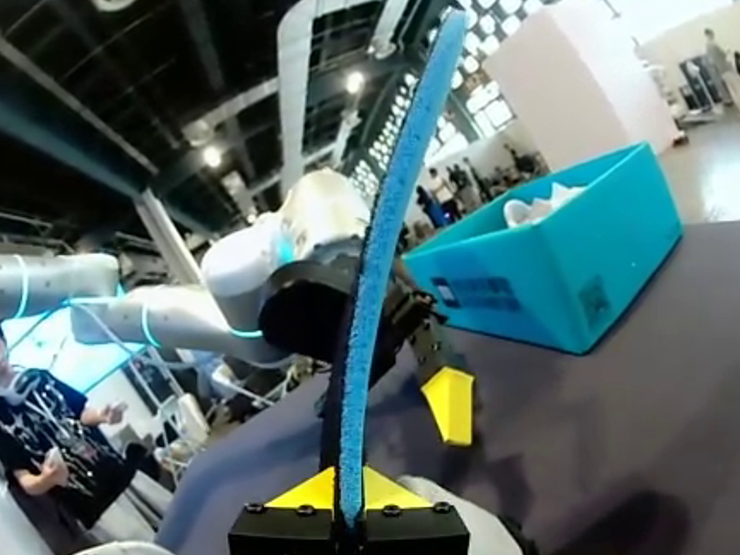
Hey, which is nearer the camera, point (230, 177) or point (173, 131)?
Answer: Point (173, 131).
Report the depth difference of point (543, 103) with respect to point (405, 290). I need it in feet. No need to be exact.
Answer: 15 ft.
Along the viewing direction, how far away is point (456, 148)? I need it in feet. No need to be exact.
Answer: 23 ft.
Camera distance of point (110, 478)? I need it in feet. No need to be exact.
Answer: 3 ft.
Not the pixel distance, the real one: how far is point (492, 276) from point (173, 131)? I need it in feet. No need to be exact.
Answer: 21 ft.
Does point (492, 276) lie beyond 1.9 ft of the camera?
Answer: Nope.
